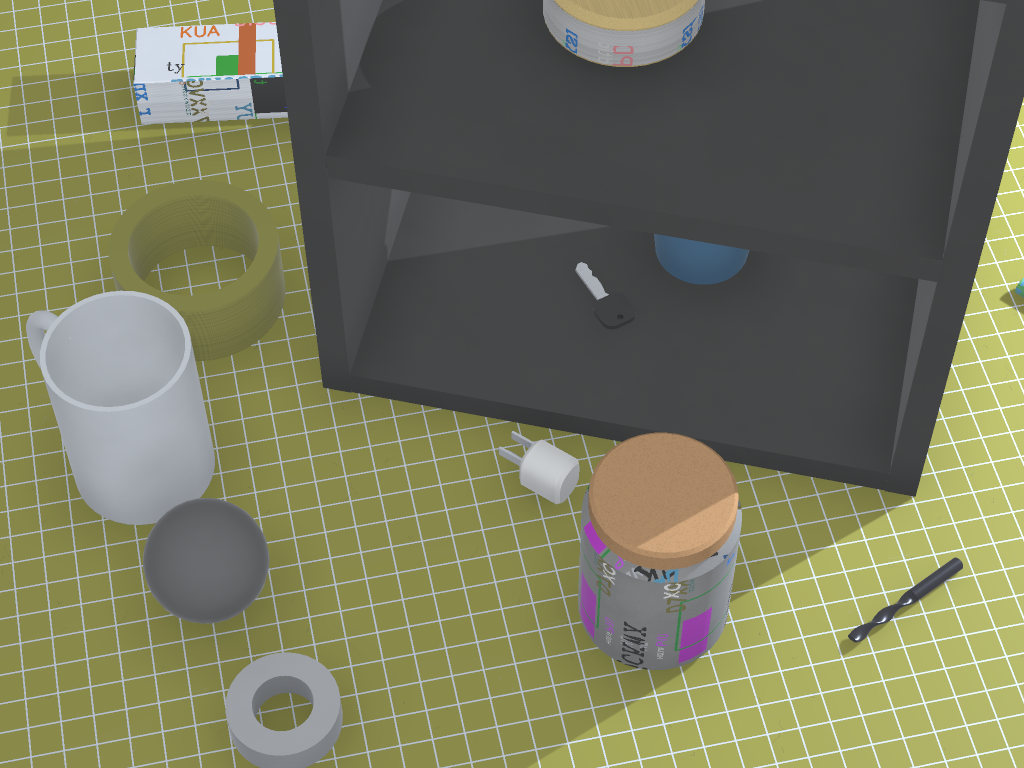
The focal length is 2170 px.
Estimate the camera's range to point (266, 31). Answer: ~54.3 in.
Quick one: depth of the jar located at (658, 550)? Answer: ~41.9 in.
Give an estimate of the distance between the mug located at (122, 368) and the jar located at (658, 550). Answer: ~13.4 in.
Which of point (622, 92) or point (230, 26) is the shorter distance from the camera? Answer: Point (622, 92).
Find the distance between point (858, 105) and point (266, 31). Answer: ~17.1 in.
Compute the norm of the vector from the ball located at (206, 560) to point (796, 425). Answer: ~13.4 in.
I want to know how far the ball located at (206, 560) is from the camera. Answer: ~44.3 in.
